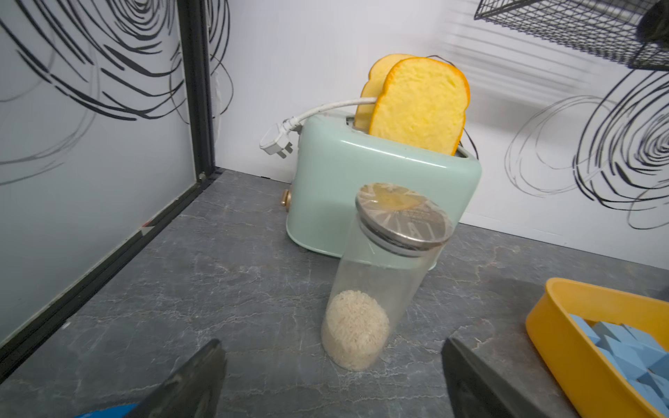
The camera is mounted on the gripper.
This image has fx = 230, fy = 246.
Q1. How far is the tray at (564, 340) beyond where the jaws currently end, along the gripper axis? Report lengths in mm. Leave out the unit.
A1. 99

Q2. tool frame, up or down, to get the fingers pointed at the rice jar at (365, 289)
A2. down

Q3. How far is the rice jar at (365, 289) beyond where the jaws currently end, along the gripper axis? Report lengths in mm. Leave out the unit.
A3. 64

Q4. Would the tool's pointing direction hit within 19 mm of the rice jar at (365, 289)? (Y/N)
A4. N

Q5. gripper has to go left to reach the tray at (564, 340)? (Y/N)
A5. N

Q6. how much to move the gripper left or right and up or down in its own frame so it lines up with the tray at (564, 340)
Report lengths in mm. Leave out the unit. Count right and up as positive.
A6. (245, -137)

